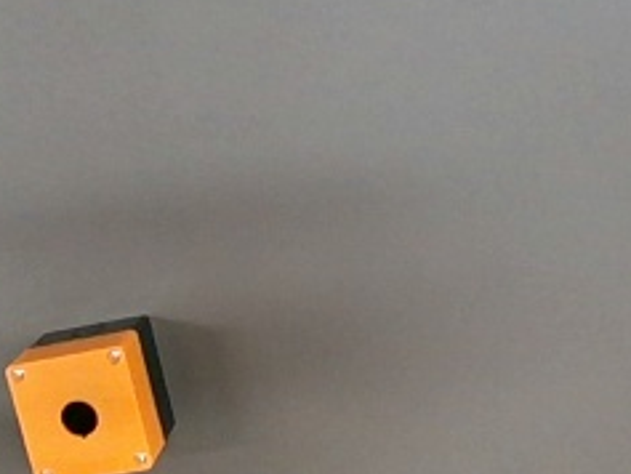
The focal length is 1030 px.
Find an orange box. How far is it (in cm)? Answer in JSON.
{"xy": [86, 384], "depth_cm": 59.5}
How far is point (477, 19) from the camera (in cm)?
61.9
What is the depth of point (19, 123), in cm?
63.3
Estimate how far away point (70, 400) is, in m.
0.596
